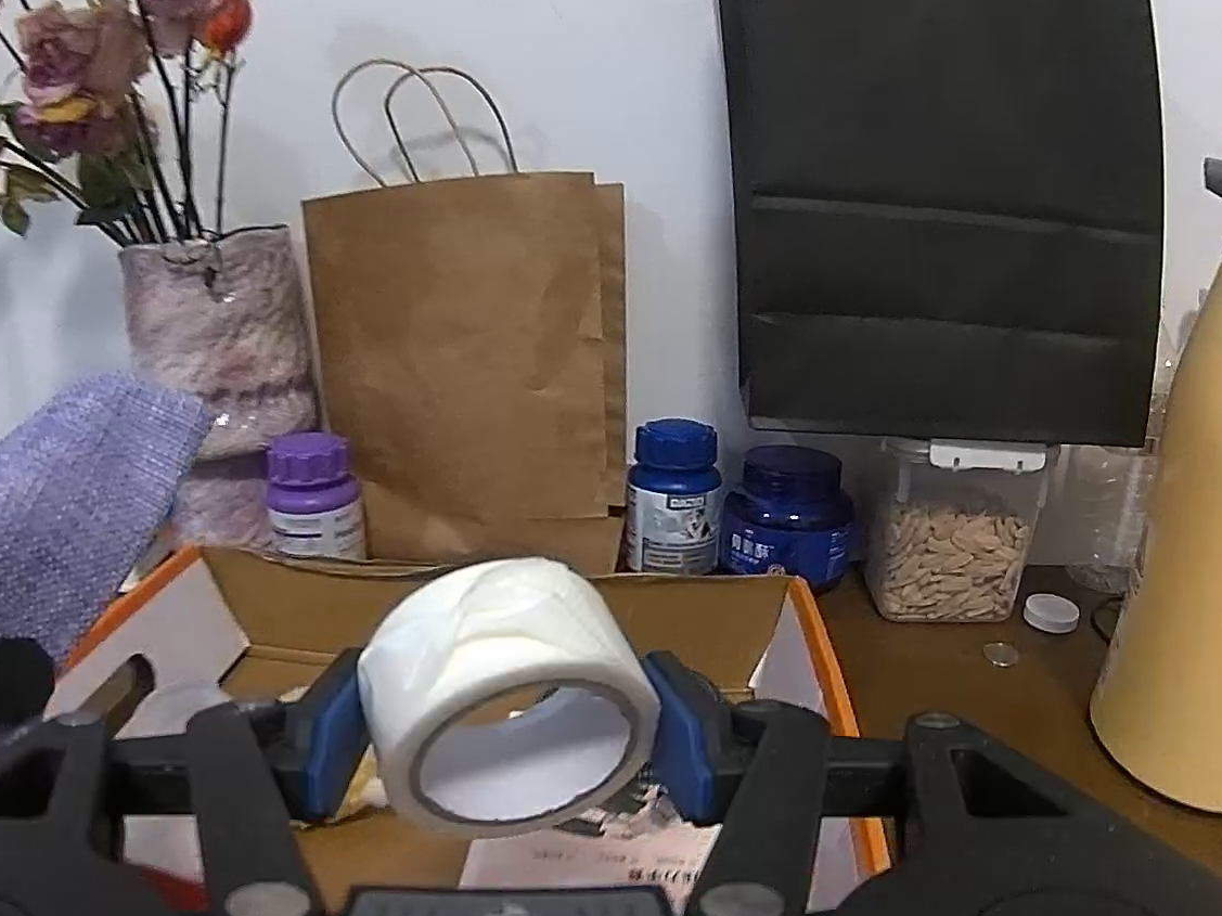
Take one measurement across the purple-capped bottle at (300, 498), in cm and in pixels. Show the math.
Physical span ≈ 6.1 cm
Opposite edges: (266, 501), (360, 493)
Span in the image = √((360 − 266)² + (501 − 493)²) = 94 px
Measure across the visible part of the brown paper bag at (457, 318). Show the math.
Physical span ≈ 20.8 cm
Opposite edges: (316, 318), (624, 318)
Span in the image = 624 − 316 = 308 px
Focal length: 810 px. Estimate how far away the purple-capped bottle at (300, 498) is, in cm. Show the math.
Distance from the camera = focal length × physical span / span in the image = 810 × 6.1 / 94 = 52.6 cm
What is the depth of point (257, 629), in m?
0.441
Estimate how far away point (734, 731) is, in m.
0.101
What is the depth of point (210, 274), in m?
0.461
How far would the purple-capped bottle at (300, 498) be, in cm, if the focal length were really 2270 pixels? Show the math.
Distance from the camera = focal length × physical span / span in the image = 2270 × 6.1 / 94 = 147.3 cm
